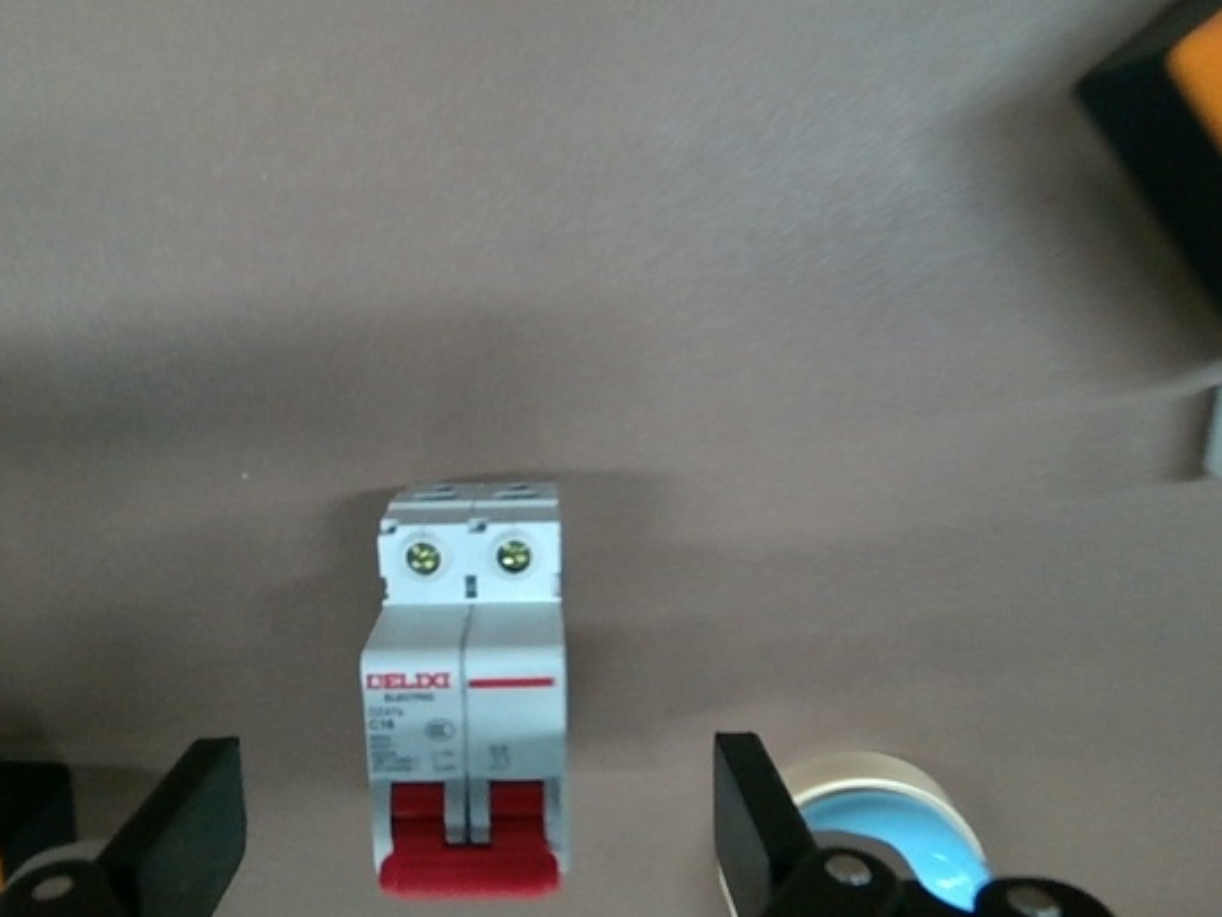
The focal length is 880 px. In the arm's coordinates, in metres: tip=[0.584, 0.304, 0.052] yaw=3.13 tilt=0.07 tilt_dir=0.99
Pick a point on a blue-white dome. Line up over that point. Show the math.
Blue-white dome: at (892, 832)
Spot straight below the gripper: (477, 757)
Error right in the image: about 0.092 m
Error up in the image: about -0.038 m
Image right, in the arm's axes = (cos(yaw), sin(yaw)) = (cos(3.13), sin(3.13)) = (-1.000, 0.012)
Image up, in the arm's axes = (-sin(yaw), cos(yaw)) = (-0.012, -1.000)
Move = error right * image right + error up * image up = 0.092 * (-1.000, 0.012) + (-0.038) * (-0.012, -1.000) = (-0.092, 0.039) m
New position = tip + move = (0.584, 0.304) + (-0.092, 0.039) = (0.492, 0.343) m
Length of the move = sqrt((-0.092)^2 + 0.039^2) = 0.100 m
Lined up before the move (within 0.02 m)? 0.100 >= 0.02, so no
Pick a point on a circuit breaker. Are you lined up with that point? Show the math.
Circuit breaker: at (469, 687)
Spot straight below the gripper: (477, 757)
Error right in the image: about 0.000 m
Error up in the image: about 0.017 m
Image right, in the arm's axes = (cos(yaw), sin(yaw)) = (cos(3.13), sin(3.13)) = (-1.000, 0.012)
Image up, in the arm's axes = (-sin(yaw), cos(yaw)) = (-0.012, -1.000)
Move = error right * image right + error up * image up = 0.000 * (-1.000, 0.012) + 0.017 * (-0.012, -1.000) = (0.000, -0.017) m
New position = tip + move = (0.584, 0.304) + (0.000, -0.017) = (0.584, 0.287) m
Length of the move = sqrt(0.000^2 + (-0.017)^2) = 0.017 m
Lined up (within 0.02 m)? 0.017 < 0.02, so yes
